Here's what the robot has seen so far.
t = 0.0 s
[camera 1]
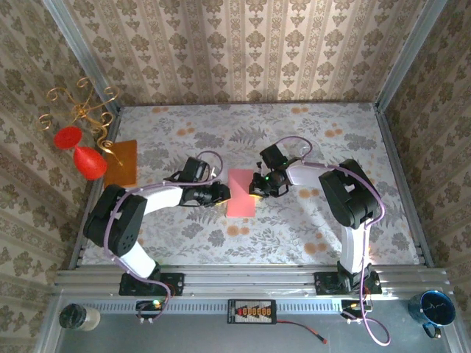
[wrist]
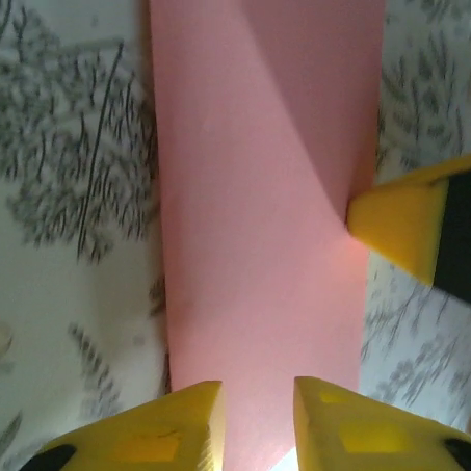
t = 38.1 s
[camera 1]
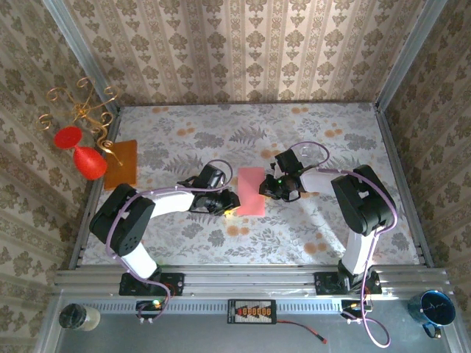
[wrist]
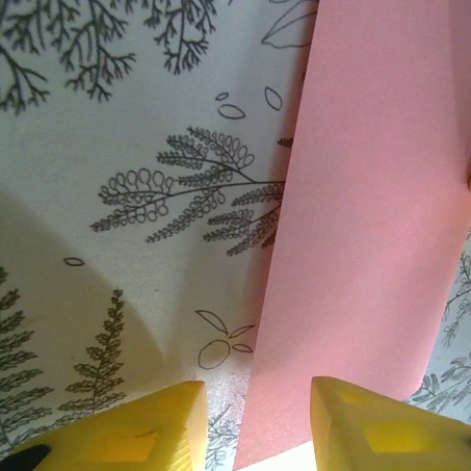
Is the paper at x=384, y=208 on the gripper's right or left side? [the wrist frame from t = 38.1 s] right
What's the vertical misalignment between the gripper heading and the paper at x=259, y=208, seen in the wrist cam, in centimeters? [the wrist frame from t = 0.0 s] up: 2.9cm
